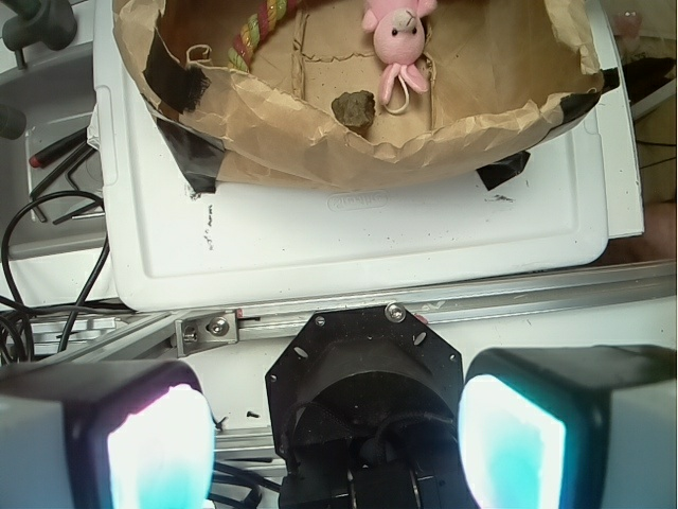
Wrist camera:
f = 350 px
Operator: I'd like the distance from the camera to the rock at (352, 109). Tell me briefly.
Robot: The distance from the camera to the rock at (352, 109) is 26.6 centimeters.
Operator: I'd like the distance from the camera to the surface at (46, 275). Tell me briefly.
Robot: The distance from the camera to the surface at (46, 275) is 31.5 centimeters.
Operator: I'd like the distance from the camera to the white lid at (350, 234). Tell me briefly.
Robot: The distance from the camera to the white lid at (350, 234) is 28.2 centimeters.
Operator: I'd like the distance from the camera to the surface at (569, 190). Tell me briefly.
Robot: The distance from the camera to the surface at (569, 190) is 27.5 centimeters.
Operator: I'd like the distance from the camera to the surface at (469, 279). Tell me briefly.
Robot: The distance from the camera to the surface at (469, 279) is 28.1 centimeters.
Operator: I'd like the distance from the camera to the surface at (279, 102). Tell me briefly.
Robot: The distance from the camera to the surface at (279, 102) is 15.4 centimeters.
